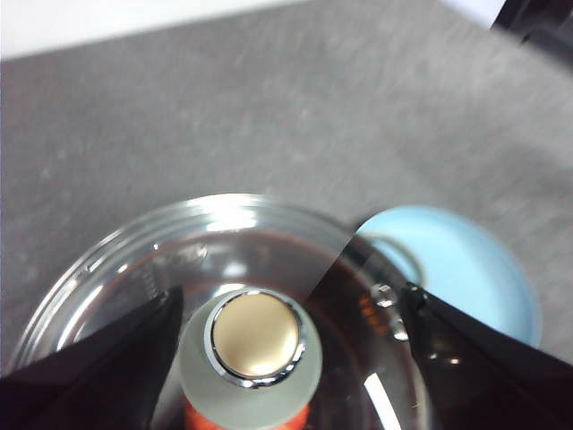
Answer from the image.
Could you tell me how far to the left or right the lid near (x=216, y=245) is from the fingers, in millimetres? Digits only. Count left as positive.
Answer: 57
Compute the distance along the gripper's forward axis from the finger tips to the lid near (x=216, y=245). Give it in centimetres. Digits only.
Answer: 15.6
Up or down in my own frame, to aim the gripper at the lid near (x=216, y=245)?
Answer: down
